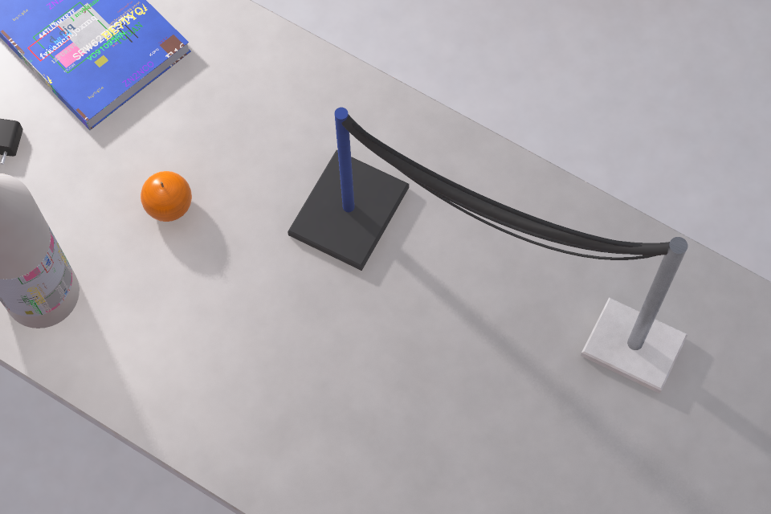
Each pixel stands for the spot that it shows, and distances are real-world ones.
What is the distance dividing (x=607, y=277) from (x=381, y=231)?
27.0 centimetres

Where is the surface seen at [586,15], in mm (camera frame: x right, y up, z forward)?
(353, 423, 2605)

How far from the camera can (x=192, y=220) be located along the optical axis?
69.78 inches

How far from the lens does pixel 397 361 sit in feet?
5.587

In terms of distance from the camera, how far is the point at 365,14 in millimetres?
2610

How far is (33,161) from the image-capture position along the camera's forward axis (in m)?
1.804

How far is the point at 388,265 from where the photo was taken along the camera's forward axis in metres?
1.748

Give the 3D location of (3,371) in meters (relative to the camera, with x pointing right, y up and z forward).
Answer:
(-0.608, -0.182, 2.365)

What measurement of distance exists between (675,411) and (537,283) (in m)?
0.215

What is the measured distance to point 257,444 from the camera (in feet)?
5.469

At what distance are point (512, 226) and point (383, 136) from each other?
0.295m

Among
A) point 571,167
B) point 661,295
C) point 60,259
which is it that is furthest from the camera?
point 571,167

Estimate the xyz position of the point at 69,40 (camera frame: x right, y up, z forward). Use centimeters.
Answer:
(-39.2, 26.8, 184.2)

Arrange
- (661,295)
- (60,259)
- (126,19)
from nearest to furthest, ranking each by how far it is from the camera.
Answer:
(661,295) → (60,259) → (126,19)

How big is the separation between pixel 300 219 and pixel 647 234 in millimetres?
411

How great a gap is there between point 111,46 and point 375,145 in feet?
1.474

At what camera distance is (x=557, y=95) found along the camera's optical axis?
8.350ft

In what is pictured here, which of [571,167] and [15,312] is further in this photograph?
[571,167]

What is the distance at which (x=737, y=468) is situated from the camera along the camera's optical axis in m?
1.651

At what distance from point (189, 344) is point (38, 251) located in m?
0.228

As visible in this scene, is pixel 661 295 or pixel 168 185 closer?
pixel 661 295

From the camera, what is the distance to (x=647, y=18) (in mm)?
2602
